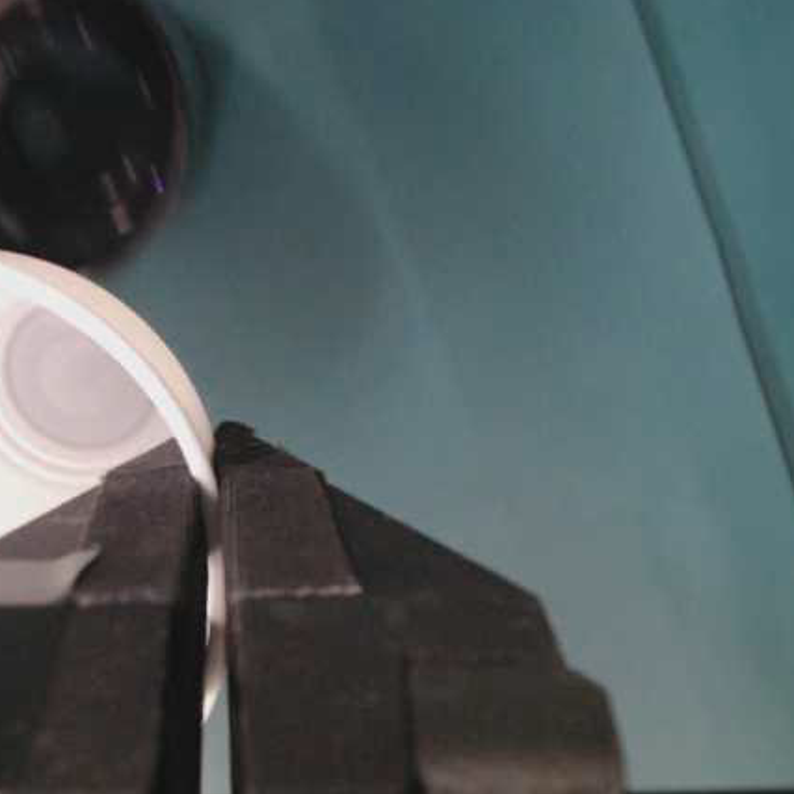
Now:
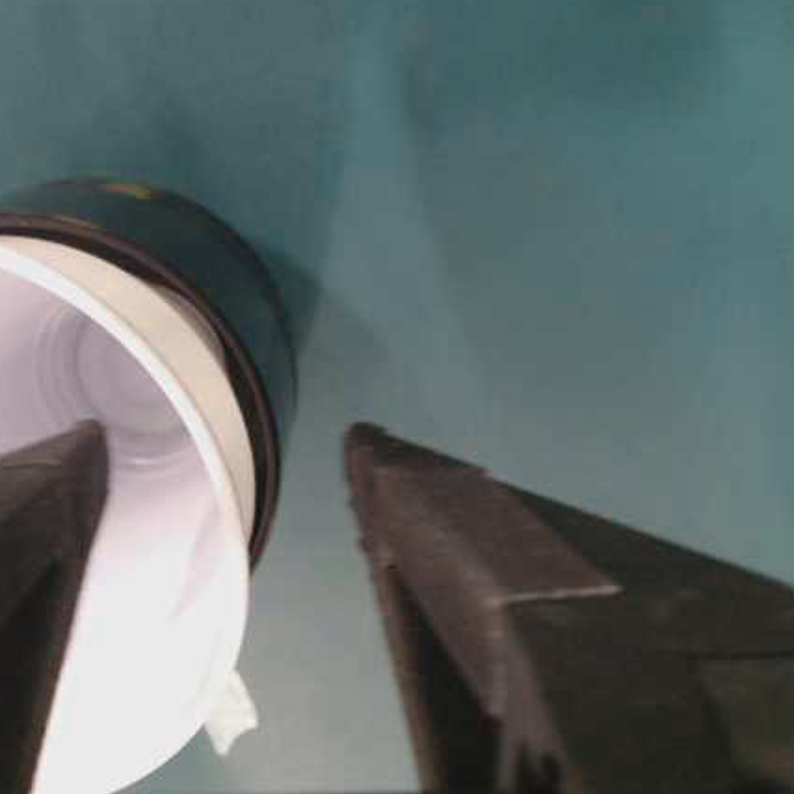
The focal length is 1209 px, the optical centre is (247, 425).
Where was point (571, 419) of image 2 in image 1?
[422, 172]
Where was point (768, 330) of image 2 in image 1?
[563, 97]
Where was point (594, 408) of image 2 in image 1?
[438, 163]
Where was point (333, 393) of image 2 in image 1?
[244, 157]
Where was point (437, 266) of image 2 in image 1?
[317, 54]
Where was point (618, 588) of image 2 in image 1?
on the gripper
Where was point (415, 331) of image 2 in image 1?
[303, 106]
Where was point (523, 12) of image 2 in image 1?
out of view
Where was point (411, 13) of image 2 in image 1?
out of view
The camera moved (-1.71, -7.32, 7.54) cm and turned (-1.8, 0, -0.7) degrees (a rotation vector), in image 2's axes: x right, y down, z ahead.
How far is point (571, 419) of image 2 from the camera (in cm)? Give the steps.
Match in image 1: (422, 172)
Lens distortion: small
Without the rotation = (422, 172) rotated by (1.8, 0, 0.7) degrees = (427, 134)
Shift in y = 134 - 419 = -285 px
Pixels from centre = 134 - 425 = -291 px
Depth = (focal length × move down - pixels from centre × move ahead) / shift = (1209 × (-7.32) - (-291) × 7.54) / (-285) = (-8849.88 - (-2194.14)) / (-285) = -6655.74 / (-285) = 23.4 cm
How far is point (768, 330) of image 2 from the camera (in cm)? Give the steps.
Match in image 1: (563, 97)
Lens distortion: small
Without the rotation = (563, 97) rotated by (1.8, 0, 0.7) degrees = (570, 60)
Shift in y = 60 - 330 = -270 px
Pixels from centre = 60 - 425 = -365 px
Depth = (focal length × move down - pixels from centre × move ahead) / shift = (1209 × (-7.32) - (-365) × 7.54) / (-270) = (-8849.88 - (-2752.1)) / (-270) = -6097.78 / (-270) = 22.6 cm
